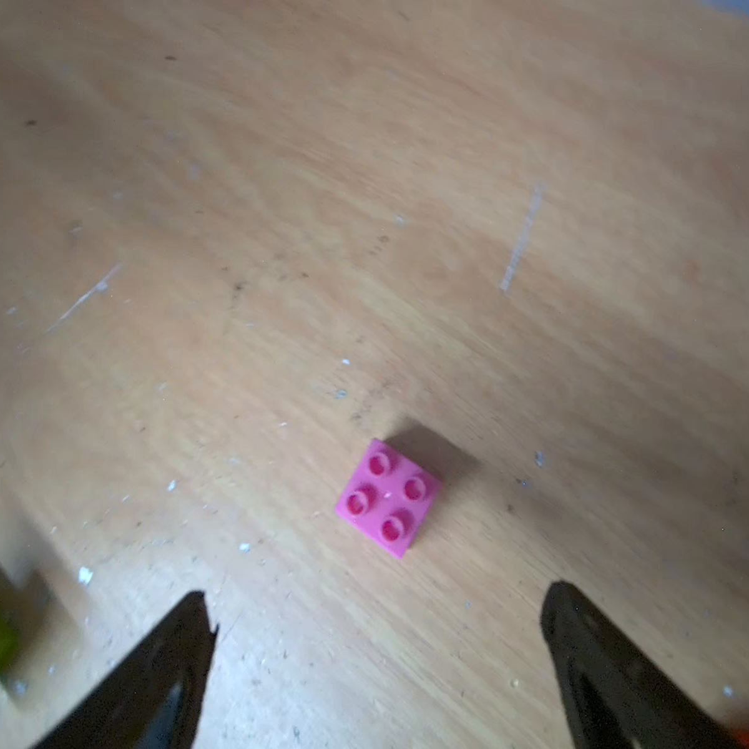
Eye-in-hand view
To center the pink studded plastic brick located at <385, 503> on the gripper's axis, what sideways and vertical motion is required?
0.6 centimetres right, then 2.7 centimetres down.
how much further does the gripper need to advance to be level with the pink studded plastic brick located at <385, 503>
6.1 centimetres.
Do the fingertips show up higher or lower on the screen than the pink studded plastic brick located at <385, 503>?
Lower.
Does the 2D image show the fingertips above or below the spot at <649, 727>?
Above.
